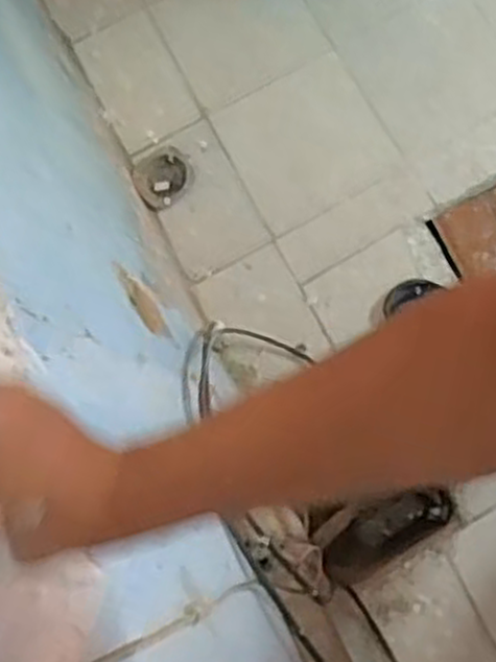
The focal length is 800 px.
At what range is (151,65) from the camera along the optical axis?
170.0 cm

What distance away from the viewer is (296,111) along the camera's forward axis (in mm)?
1623

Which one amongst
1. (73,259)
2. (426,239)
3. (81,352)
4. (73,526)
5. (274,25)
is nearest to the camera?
(73,526)

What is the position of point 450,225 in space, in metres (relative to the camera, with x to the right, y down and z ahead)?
(0.391, -0.203, 1.516)

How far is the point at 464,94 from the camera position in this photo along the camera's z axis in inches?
60.31

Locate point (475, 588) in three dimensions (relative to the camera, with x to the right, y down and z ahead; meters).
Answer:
(0.377, 0.410, 1.387)

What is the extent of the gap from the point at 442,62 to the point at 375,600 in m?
1.002

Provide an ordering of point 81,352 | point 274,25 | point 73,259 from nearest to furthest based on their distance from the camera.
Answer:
point 81,352
point 73,259
point 274,25

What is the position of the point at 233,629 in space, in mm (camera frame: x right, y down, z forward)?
(-8, 298, 931)

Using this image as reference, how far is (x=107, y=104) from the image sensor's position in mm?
1693

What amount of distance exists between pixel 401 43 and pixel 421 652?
1120 mm

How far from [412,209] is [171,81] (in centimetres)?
59.5

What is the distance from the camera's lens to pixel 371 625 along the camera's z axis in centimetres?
141.7

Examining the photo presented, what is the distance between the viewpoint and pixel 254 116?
163.9cm

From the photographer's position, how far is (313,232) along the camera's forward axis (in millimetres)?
1576

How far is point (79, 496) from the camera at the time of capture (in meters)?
0.417

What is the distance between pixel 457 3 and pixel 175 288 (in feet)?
2.788

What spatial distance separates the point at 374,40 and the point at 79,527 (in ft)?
4.631

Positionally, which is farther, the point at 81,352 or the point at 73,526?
the point at 81,352

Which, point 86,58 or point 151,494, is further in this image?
point 86,58

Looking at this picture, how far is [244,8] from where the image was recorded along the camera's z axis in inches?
66.17

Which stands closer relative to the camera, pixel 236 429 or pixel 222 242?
pixel 236 429

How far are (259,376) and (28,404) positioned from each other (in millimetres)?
1078
